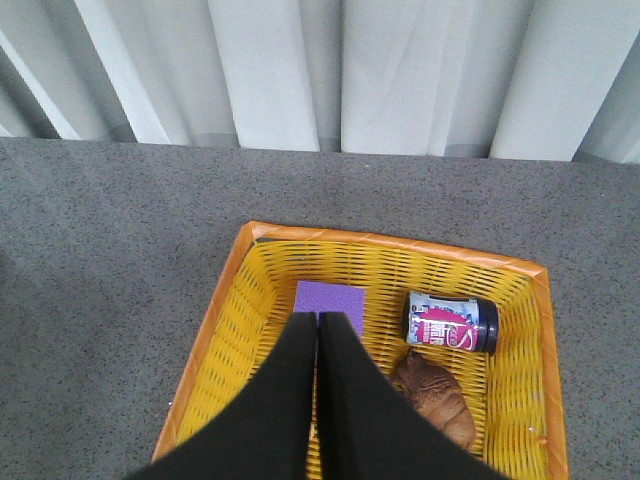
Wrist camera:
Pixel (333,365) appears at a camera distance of 87 millimeters.
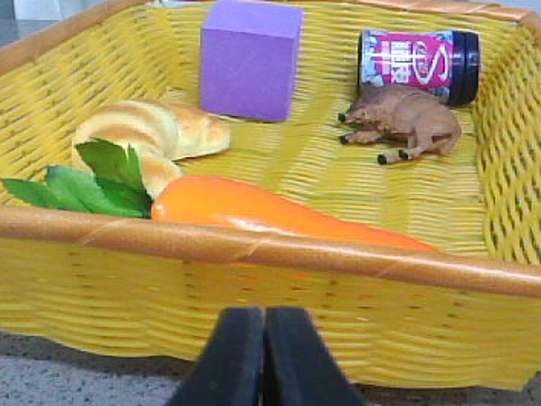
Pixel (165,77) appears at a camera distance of 533 millimeters.
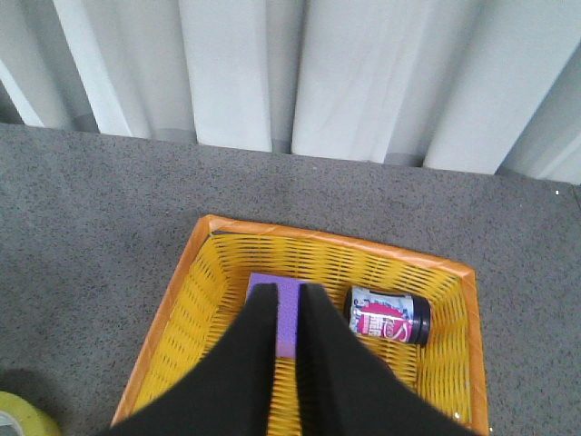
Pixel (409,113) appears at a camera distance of 567 millimeters.
